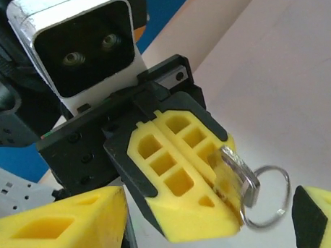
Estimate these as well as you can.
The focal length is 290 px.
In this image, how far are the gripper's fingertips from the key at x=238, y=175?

About 1.3 centimetres.

